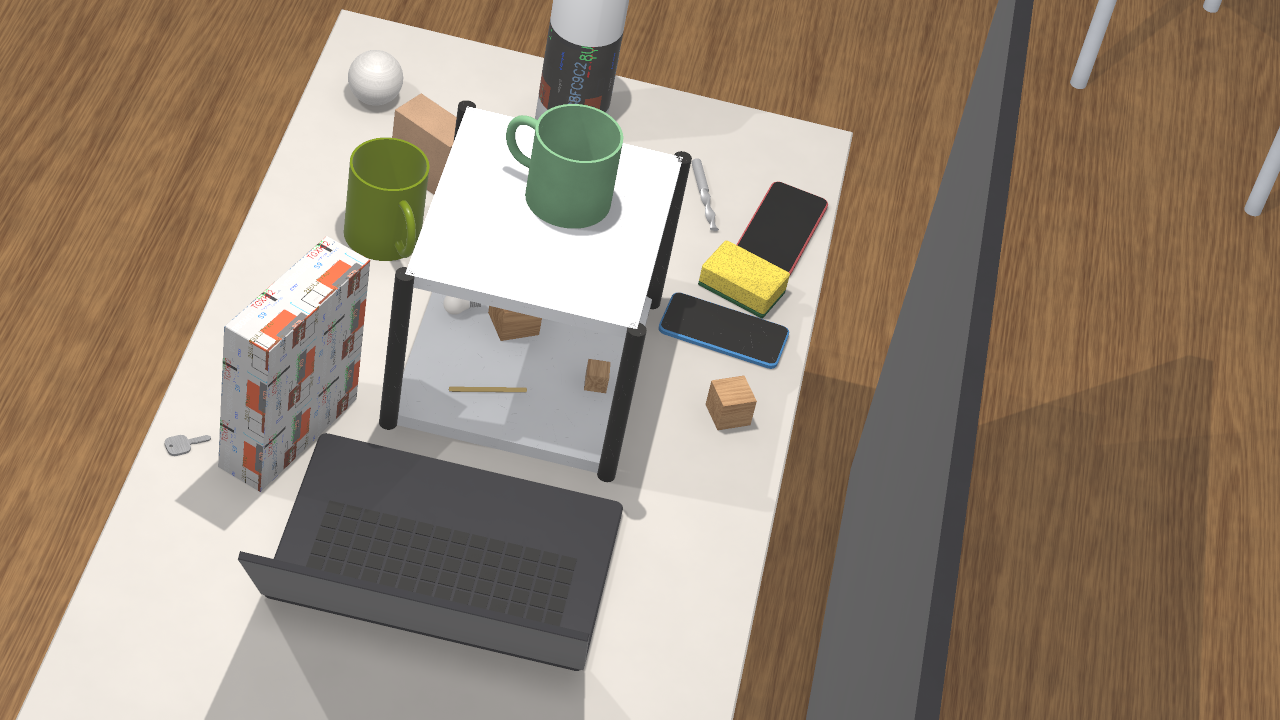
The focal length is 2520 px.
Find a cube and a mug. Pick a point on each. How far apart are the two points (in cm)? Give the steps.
Cube: at (731, 402), depth ~ 274.7 cm
Mug: at (570, 164), depth ~ 256.3 cm
Difference in the image plane ~ 29.9 cm
Depth difference = 274.7 - 256.3 = 18.4 cm
Straight-line distance = sqrt(difference in the image plane**2 + depth difference**2) = sqrt(29.9**2 + 18.4**2) = 35.1 cm
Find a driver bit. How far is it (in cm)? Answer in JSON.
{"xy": [488, 389], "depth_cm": 273.2}
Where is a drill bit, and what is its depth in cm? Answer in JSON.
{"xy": [704, 192], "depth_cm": 302.4}
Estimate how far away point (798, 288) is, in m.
2.945
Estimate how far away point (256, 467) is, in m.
2.589
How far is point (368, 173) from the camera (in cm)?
288.4
